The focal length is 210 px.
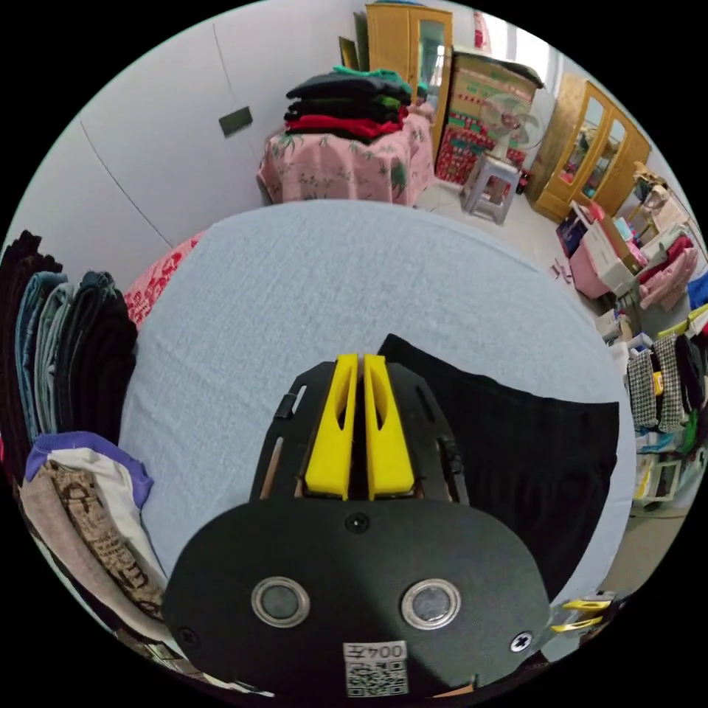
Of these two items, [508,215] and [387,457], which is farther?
[508,215]

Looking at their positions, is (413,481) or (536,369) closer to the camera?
(413,481)

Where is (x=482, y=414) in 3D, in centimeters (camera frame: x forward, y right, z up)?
(18.1, 12.5, -5.3)

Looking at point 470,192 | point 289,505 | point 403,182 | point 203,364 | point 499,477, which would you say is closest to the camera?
point 289,505

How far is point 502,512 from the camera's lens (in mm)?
148

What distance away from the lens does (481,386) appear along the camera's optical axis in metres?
0.189

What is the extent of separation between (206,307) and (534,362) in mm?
432

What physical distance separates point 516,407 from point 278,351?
0.263 meters

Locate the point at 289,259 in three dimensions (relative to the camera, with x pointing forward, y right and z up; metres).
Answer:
(0.253, -0.091, 0.137)

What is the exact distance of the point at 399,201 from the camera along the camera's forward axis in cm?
76.9

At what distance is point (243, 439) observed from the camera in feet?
0.610

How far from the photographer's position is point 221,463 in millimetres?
178

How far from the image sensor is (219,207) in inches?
24.96

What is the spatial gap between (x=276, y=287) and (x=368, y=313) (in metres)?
0.121

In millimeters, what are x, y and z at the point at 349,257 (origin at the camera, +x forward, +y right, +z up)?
(249, -10, 134)

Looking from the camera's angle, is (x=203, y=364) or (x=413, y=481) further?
(x=203, y=364)

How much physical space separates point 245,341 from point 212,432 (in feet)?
0.357

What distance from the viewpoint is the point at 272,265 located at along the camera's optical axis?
25.2 centimetres

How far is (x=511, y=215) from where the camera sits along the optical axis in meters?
1.495

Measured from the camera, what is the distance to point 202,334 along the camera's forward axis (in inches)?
8.81

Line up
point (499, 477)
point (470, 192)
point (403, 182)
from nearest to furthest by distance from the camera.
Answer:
1. point (499, 477)
2. point (403, 182)
3. point (470, 192)

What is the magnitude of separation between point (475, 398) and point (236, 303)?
30.0 cm

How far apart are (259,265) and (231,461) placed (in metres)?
0.250
